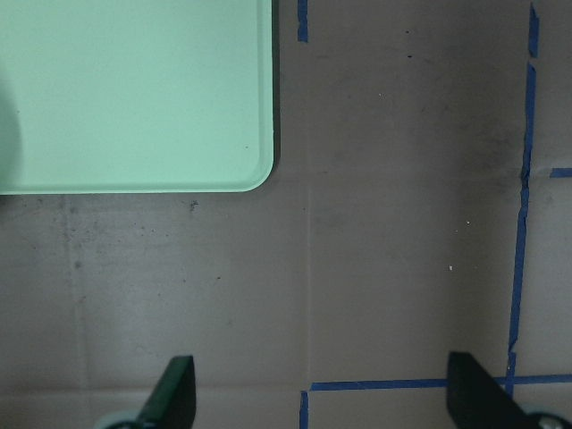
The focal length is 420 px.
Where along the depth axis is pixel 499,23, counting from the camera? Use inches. 16.6
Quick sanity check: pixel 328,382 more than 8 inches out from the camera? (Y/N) Y.
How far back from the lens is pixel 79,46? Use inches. 16.0
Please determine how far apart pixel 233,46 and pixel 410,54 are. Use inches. 7.1
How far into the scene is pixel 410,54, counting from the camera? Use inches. 16.7
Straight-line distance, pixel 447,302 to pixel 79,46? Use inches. 18.4
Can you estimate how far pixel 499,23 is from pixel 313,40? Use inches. 7.5
